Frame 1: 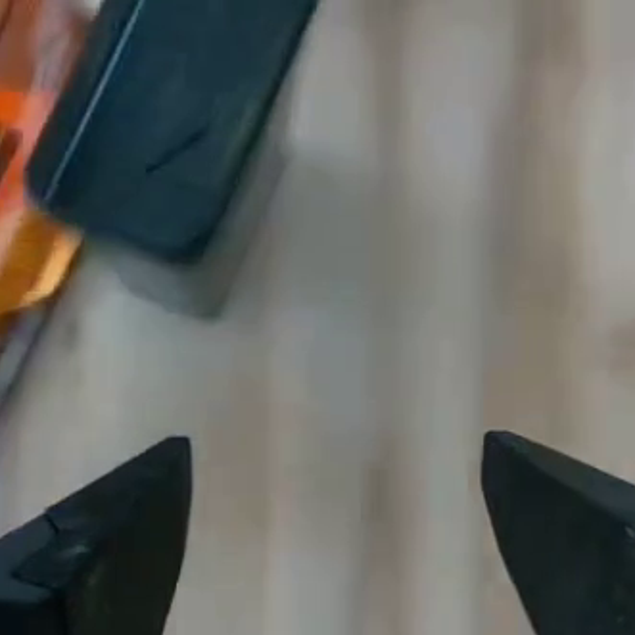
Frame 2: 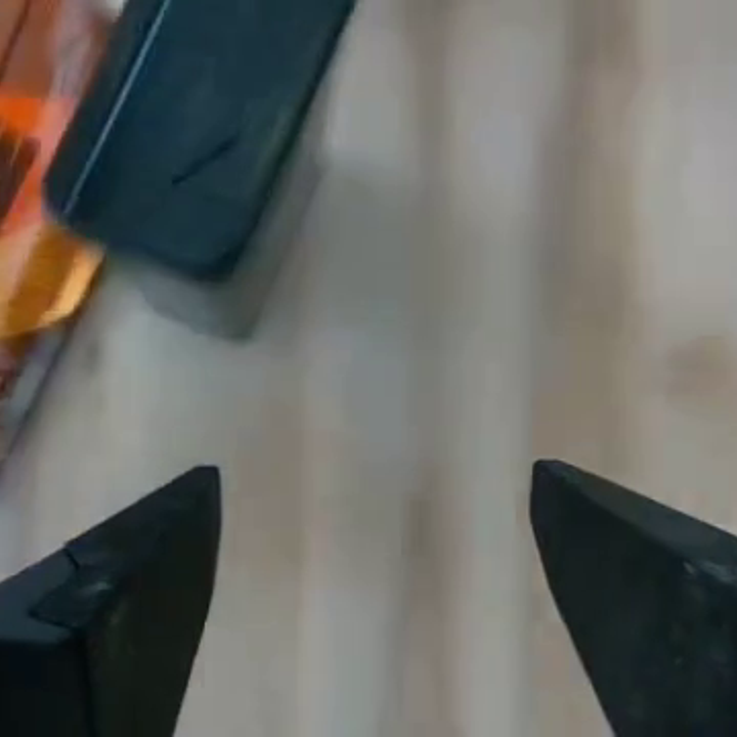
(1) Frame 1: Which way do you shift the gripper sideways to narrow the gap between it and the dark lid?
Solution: left
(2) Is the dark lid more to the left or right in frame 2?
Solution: left
